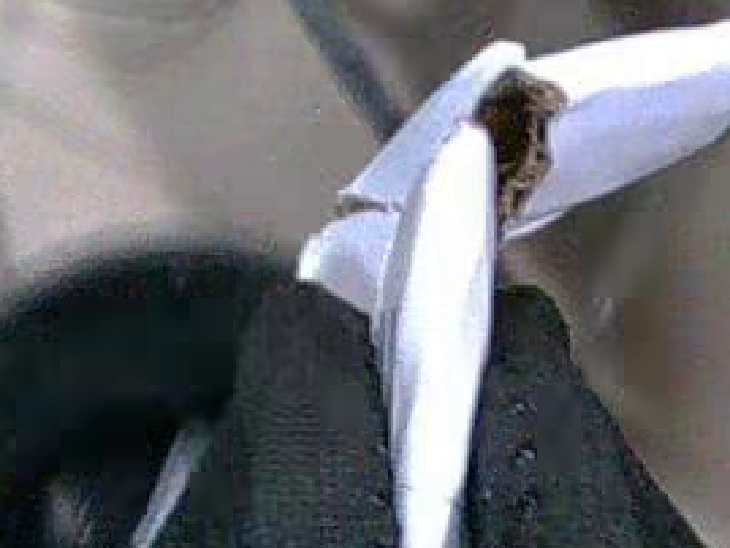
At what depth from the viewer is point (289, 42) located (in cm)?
82.9

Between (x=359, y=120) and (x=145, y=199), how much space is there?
165mm

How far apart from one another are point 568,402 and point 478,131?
21mm

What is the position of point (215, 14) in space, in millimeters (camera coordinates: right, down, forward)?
(-114, -198, 836)

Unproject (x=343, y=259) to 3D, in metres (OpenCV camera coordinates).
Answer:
(-0.002, -0.001, 0.086)

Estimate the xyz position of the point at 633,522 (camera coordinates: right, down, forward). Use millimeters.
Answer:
(16, 15, 66)

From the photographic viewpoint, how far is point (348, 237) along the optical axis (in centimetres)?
8.6

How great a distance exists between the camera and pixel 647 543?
6.5 centimetres

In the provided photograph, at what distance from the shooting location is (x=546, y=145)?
0.085 metres

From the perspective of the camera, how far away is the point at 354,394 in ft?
0.239

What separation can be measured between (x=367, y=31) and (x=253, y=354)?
0.780m

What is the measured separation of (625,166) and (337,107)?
0.726 m

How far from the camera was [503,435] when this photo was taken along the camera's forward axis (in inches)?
2.80

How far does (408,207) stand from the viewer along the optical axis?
80 mm

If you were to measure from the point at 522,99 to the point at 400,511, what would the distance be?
3.3 cm

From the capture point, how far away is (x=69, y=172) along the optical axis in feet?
2.570

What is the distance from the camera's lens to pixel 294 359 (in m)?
0.075
